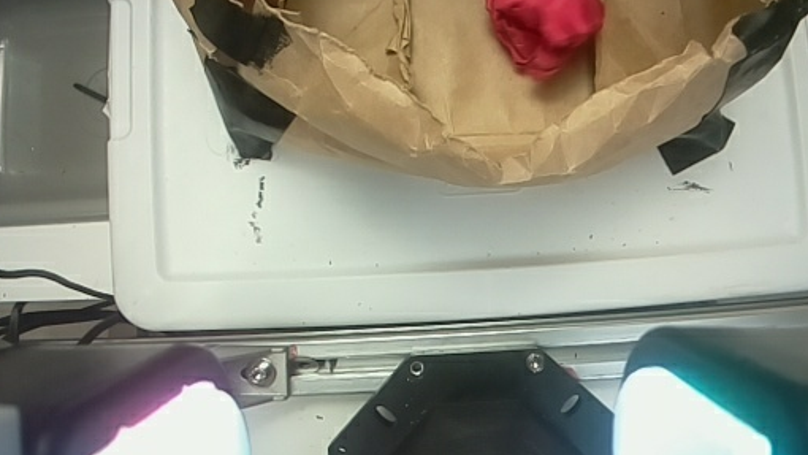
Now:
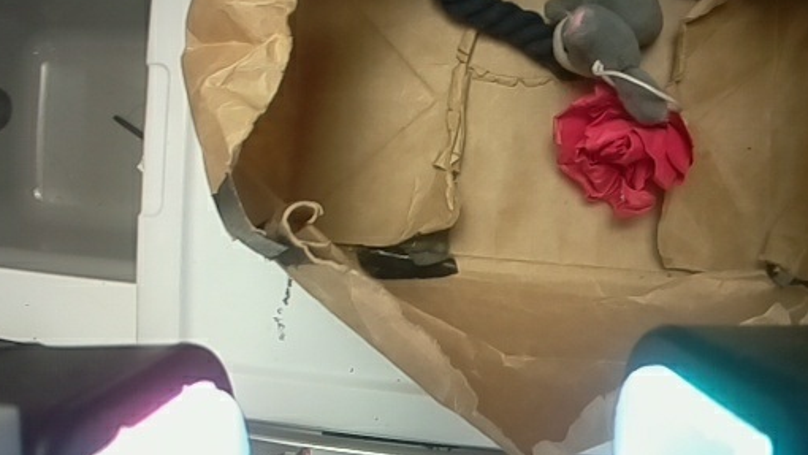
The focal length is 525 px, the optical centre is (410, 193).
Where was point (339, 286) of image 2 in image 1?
[310, 51]
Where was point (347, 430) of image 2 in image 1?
[332, 322]
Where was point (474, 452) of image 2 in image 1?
[458, 325]
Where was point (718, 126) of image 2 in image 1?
out of view
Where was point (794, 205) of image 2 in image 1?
hidden
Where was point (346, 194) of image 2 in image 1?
hidden
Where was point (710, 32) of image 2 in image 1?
out of view
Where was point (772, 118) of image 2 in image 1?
out of view
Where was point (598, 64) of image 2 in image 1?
out of view
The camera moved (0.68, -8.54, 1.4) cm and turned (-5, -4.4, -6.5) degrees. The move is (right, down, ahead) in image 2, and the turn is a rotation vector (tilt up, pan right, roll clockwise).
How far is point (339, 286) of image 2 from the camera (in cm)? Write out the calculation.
Match in image 1: (310, 51)
Lens distortion: small
With the camera's turn undone = (310, 51) rotated by (5, 4.4, 6.5) degrees = (368, -6)
Shift in y = -6 - 286 = -292 px
Pixels from centre = -6 - 193 = -199 px
Depth = (focal length × move down - pixels from centre × move ahead) / shift = (525 × (-8.54) - (-199) × 1.4) / (-292) = (-4483.5 - (-278.6)) / (-292) = -4204.9 / (-292) = 14.4 cm
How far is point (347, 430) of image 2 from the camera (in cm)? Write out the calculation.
Match in image 1: (332, 322)
Lens distortion: small
With the camera's turn undone = (332, 322) rotated by (5, 4.4, 6.5) degrees = (363, 266)
Shift in y = 266 - 430 = -164 px
Pixels from centre = 266 - 193 = 73 px
Depth = (focal length × move down - pixels from centre × move ahead) / shift = (525 × (-8.54) - 73 × 1.4) / (-164) = (-4483.5 - 102.2) / (-164) = -4585.7 / (-164) = 28.0 cm
